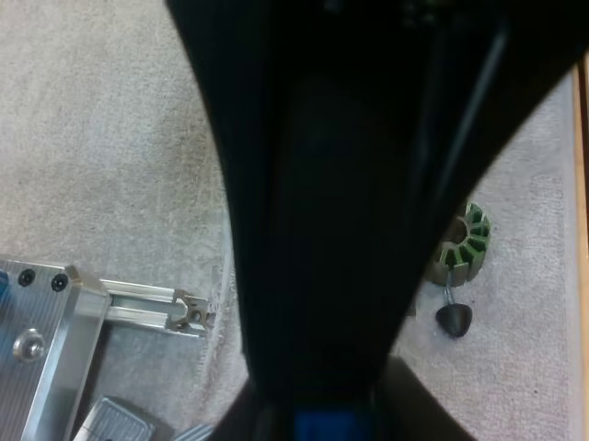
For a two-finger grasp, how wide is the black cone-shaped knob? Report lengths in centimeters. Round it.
~2 cm
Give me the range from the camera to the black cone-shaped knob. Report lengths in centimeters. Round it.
~31 cm
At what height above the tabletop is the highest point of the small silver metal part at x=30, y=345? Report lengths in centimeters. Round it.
~6 cm
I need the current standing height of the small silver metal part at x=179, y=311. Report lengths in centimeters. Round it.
~2 cm
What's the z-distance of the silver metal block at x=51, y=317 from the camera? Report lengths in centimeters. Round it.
~31 cm
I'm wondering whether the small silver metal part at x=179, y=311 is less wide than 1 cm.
no
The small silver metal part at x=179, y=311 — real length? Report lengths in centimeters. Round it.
~6 cm
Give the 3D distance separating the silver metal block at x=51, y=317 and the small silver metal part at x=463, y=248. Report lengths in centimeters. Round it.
~22 cm
